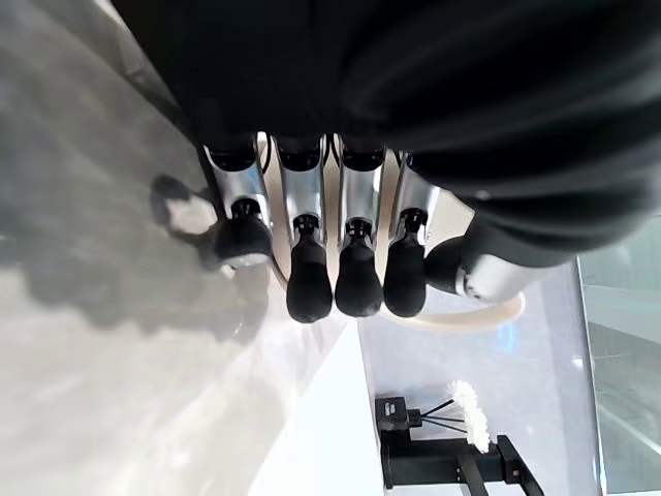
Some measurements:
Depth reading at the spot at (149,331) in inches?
3
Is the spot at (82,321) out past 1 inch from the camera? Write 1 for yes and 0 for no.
1
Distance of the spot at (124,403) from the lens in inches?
3
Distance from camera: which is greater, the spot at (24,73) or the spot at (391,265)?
spot at (391,265)
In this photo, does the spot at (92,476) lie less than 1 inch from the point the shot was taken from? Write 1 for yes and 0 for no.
0
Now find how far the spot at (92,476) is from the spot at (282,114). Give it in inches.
3
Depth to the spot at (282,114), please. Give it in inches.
3
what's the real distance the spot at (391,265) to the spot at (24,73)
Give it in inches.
4
